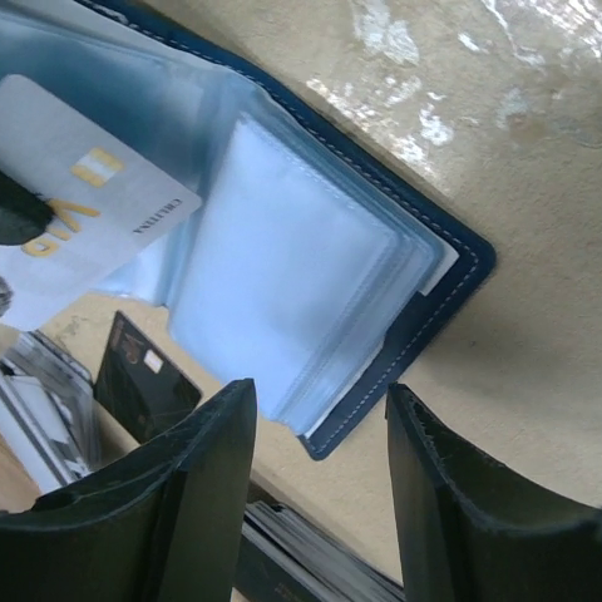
**Question:** Please say distance from gripper finger tip until the black card at (149, 395). [cm]
**Answer:** 13.9cm.

**Question:** Work out how far the gripper fingertips are from the card holder at (319, 270). [cm]
**Answer:** 3.4cm.

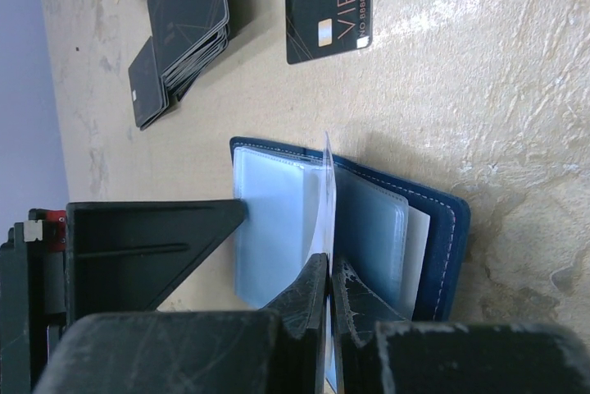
**Question:** Please say distance from gripper finger tip until the black card at (327, 24). [cm]
**Answer:** 10.7cm.

